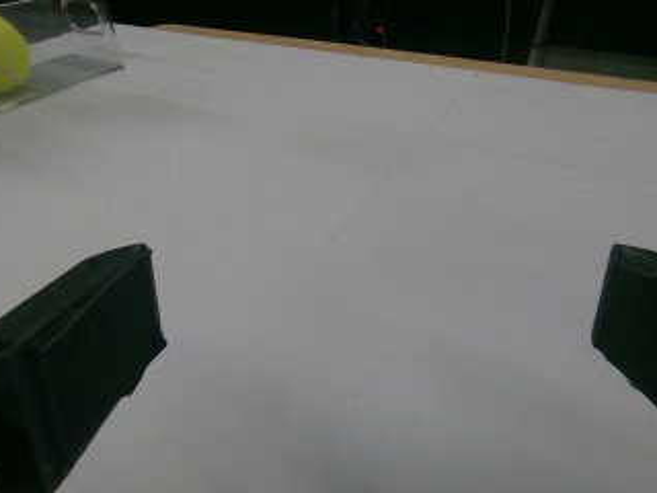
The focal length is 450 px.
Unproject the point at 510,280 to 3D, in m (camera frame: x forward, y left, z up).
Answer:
(0.194, -0.080, -0.015)

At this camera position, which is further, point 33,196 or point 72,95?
point 72,95

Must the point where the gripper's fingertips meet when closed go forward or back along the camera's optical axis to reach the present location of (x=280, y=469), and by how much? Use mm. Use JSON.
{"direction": "forward", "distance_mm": 22}

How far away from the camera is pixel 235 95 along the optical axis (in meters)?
0.38

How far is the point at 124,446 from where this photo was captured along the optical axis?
0.14 metres

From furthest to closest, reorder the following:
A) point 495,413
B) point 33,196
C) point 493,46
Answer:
point 493,46 → point 33,196 → point 495,413

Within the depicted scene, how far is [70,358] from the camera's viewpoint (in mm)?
62

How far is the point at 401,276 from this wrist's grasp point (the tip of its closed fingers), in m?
0.09

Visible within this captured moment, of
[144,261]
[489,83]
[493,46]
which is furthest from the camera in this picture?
[493,46]

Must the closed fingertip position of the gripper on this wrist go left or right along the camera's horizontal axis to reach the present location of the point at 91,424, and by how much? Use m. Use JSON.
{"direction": "left", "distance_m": 0.047}

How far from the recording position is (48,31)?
1.227 ft

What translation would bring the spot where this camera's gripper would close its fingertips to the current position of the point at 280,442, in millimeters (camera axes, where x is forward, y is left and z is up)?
(29, 26, -54)

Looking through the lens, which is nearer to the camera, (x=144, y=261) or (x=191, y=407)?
(x=144, y=261)

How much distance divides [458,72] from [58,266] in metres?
0.35

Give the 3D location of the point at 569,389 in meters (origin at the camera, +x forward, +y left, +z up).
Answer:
(0.152, -0.084, -0.050)

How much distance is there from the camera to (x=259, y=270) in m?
0.20

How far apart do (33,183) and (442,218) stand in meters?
0.24

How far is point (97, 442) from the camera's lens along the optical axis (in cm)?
14.3

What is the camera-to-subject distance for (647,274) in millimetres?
77

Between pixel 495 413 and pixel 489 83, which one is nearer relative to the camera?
pixel 495 413

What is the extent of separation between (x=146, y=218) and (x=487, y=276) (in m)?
0.17

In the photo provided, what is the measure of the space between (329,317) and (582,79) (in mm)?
366

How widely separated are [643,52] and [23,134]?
147.0cm

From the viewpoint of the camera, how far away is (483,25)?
1337 millimetres

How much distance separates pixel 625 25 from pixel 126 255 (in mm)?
1512

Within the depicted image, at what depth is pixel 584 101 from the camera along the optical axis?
13.50 inches

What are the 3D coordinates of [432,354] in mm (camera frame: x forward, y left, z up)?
(165, -39, -40)
